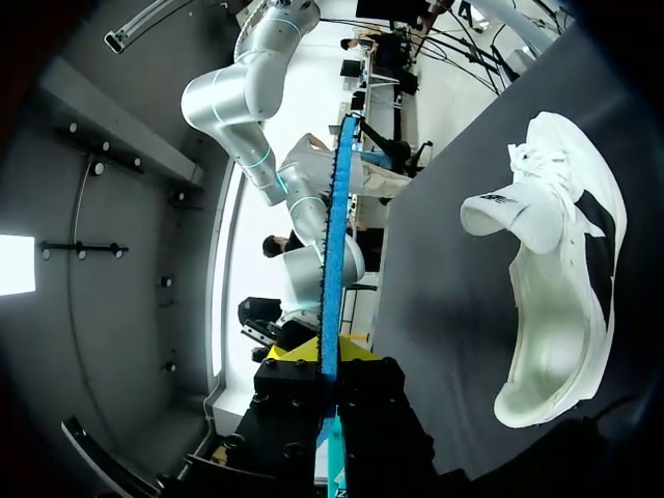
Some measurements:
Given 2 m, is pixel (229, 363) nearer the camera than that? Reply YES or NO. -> NO
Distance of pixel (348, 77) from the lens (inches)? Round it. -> 127 in
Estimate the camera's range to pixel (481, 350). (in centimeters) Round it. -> 25 cm
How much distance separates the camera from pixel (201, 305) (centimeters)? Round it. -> 281 cm
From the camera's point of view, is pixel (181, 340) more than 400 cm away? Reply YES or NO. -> NO
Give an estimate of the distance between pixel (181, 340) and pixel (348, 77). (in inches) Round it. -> 221 in
